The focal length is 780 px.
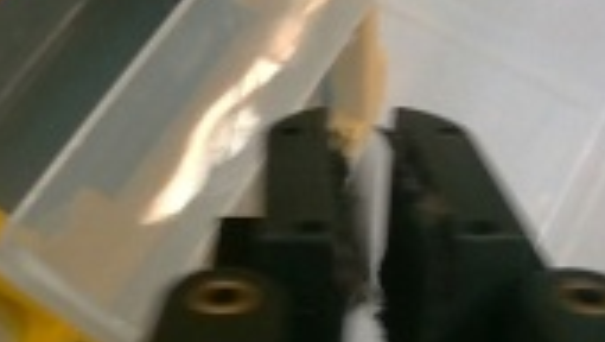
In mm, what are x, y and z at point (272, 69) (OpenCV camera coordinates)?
(-6, -20, 152)

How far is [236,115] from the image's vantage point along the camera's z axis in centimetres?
14.7

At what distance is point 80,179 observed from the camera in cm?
11.0

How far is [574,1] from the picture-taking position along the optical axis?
171 mm

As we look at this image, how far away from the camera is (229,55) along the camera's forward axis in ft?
0.435

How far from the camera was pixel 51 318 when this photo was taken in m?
0.171

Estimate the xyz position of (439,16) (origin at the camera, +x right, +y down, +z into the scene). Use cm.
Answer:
(3.6, -4.1, 20.4)

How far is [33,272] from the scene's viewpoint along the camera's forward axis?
0.320ft

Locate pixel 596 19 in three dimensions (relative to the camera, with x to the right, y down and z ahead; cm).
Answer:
(6.5, -3.4, 17.2)

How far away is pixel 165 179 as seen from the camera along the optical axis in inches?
5.22

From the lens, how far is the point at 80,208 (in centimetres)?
11.3

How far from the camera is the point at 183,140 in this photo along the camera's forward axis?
0.132m
